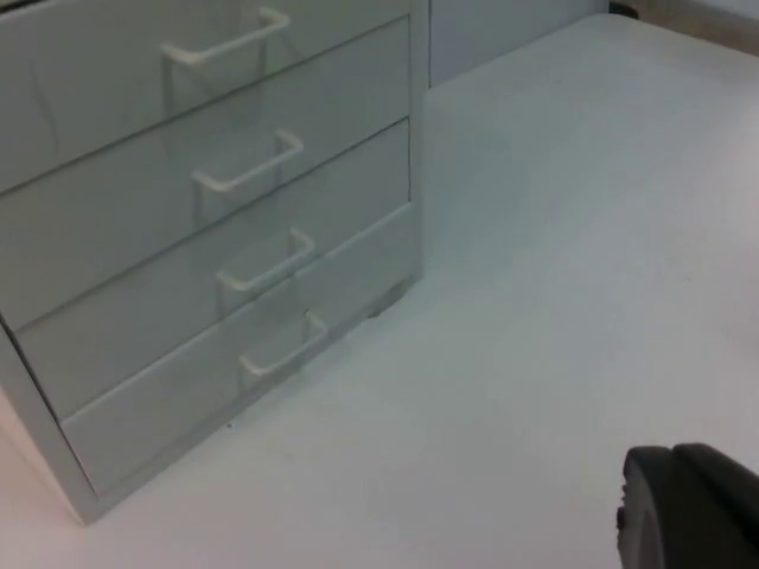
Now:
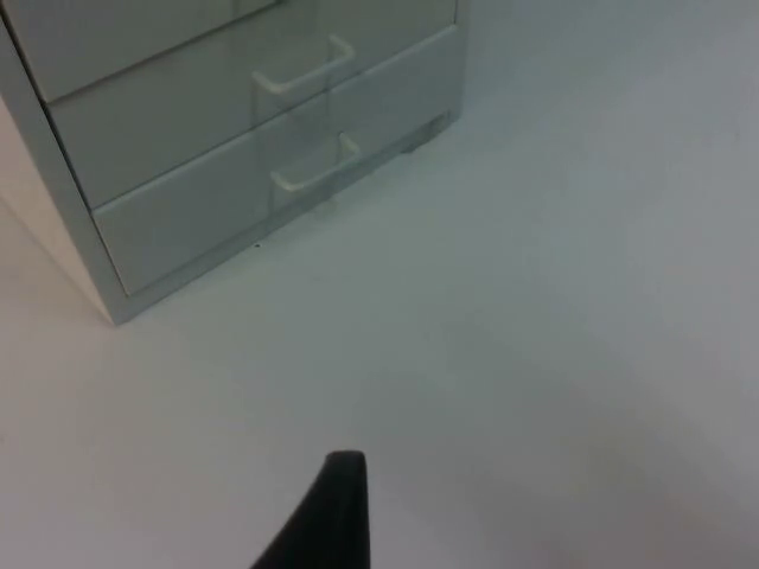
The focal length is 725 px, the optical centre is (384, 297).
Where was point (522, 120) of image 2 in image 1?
[482, 277]
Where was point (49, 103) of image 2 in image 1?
[15, 331]
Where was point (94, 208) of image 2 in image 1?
[62, 418]
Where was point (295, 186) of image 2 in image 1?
[264, 370]
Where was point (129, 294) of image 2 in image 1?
[99, 493]
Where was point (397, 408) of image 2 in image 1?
out of view
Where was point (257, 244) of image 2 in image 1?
[229, 424]
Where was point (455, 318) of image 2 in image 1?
[429, 493]
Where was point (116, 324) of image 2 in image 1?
[86, 523]
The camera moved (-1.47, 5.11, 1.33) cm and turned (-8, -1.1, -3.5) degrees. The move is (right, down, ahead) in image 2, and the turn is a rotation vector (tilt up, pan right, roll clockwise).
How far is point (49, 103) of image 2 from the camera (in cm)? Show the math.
In image 1: (15, 331)
Lens distortion: small
With the camera's turn undone = (15, 331) rotated by (8, 1.1, 3.5) degrees = (32, 208)
Parallax in y = 208 − 103 = 105 px
Pixels from centre = 208 − 297 = -89 px
Depth = (focal length × move down − pixels from centre × move ahead) / parallax = (725 × 5.11 − (-89) × 1.33) / 105 = (3704.75 − (-118.37)) / 105 = 3823.12 / 105 = 36.4 cm
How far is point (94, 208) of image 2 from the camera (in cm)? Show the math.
In image 1: (62, 418)
Lens distortion: small
With the camera's turn undone = (62, 418) rotated by (8, 1.1, 3.5) degrees = (79, 296)
Parallax in y = 296 − 208 = 88 px
Pixels from centre = 296 − 297 = -1 px
Depth = (focal length × move down − pixels from centre × move ahead) / parallax = (725 × 5.11 − (-1) × 1.33) / 88 = (3704.75 − (-1.33)) / 88 = 3706.08 / 88 = 42.1 cm
